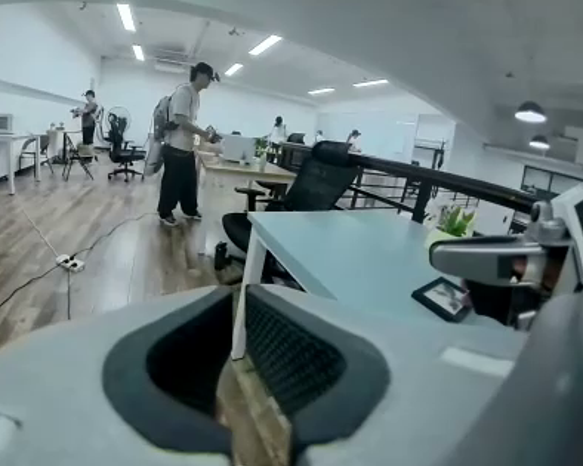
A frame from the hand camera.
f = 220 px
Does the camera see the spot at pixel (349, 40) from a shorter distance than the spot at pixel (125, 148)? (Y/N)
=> Y
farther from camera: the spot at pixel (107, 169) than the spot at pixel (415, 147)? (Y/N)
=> N
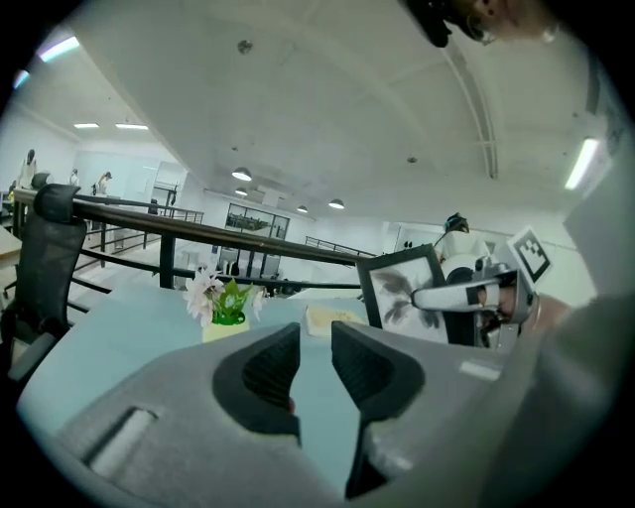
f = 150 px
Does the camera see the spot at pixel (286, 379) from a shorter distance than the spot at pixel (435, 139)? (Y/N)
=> Y
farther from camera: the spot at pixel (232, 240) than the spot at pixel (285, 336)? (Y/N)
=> Y
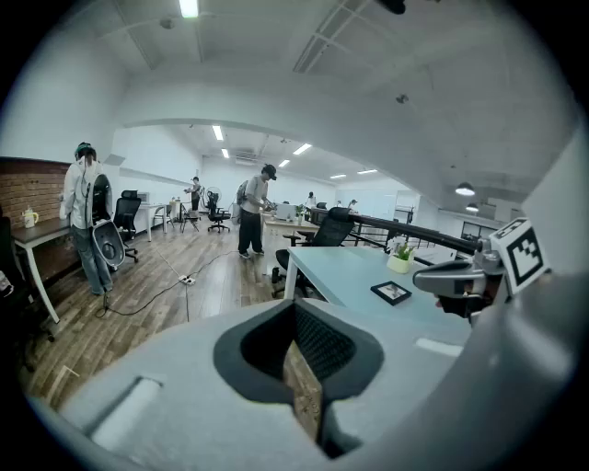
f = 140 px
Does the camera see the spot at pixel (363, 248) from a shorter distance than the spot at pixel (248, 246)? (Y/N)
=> Y
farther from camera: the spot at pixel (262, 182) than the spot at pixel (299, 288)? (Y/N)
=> Y
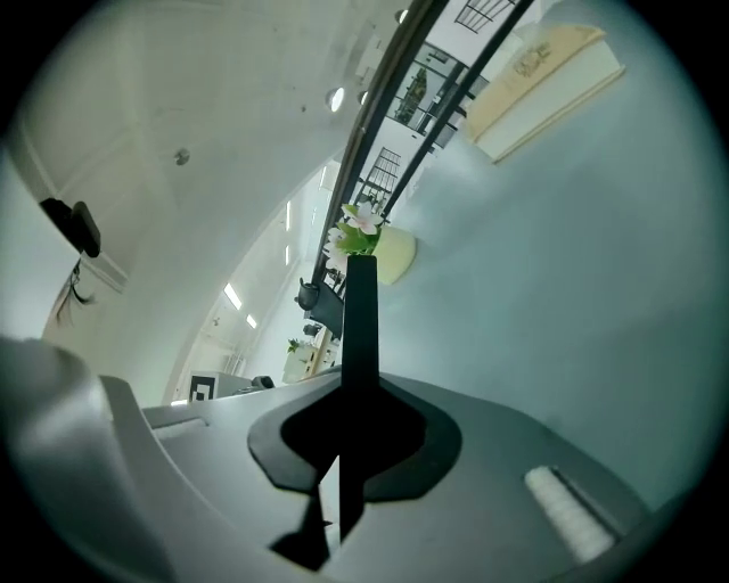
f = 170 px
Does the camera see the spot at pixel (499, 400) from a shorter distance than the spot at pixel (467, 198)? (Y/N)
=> Y
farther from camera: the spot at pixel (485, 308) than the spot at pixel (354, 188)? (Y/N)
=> N
